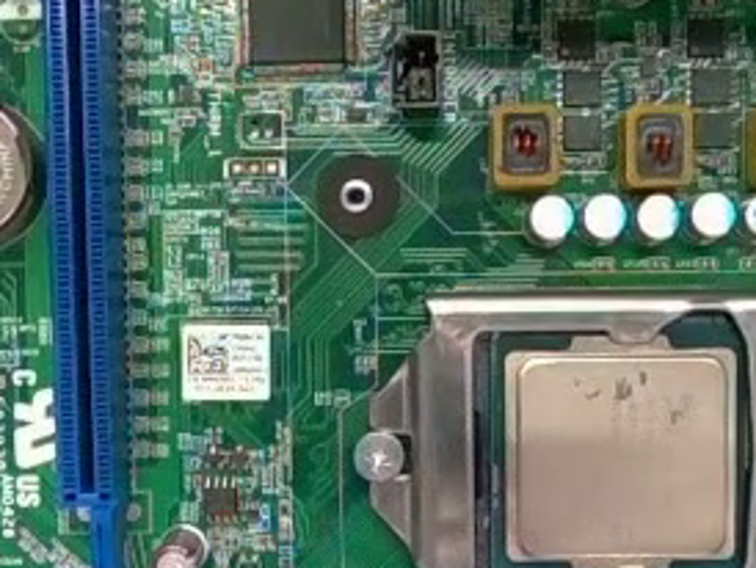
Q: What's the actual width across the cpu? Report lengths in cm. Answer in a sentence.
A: Edge to edge, the cpu spans 3.2 centimetres.
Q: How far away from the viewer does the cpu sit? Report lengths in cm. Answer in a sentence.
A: The depth of the cpu is 15.4 centimetres.
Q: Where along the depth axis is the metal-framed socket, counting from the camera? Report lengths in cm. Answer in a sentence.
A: Looking through the camera, the metal-framed socket is about 15.8 centimetres away.
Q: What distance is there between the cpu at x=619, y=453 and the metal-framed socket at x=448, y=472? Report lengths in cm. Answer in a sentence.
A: The estimated distance from the metal-framed socket to the cpu is 2.4 centimetres.
